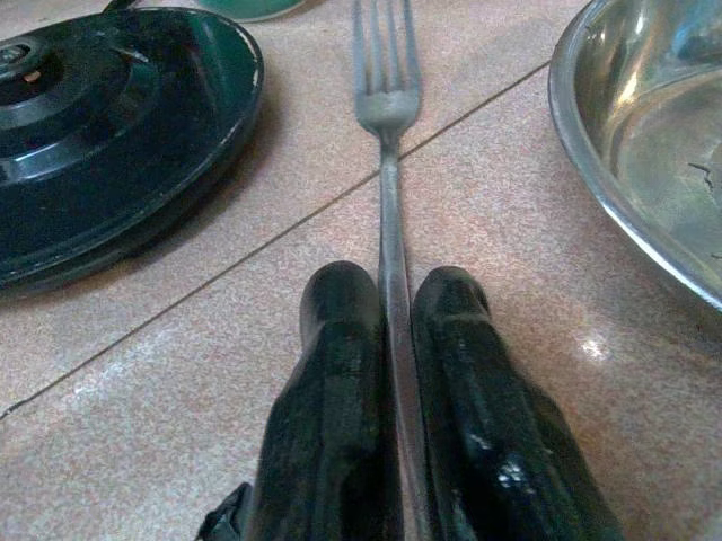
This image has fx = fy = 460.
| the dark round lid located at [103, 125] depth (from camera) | 14.4 centimeters |
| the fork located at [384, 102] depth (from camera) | 15.3 centimeters |
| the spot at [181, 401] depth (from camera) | 10.2 centimeters |
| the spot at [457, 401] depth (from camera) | 6.2 centimeters |
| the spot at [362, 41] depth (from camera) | 17.9 centimeters |
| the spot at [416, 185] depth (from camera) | 13.0 centimeters |
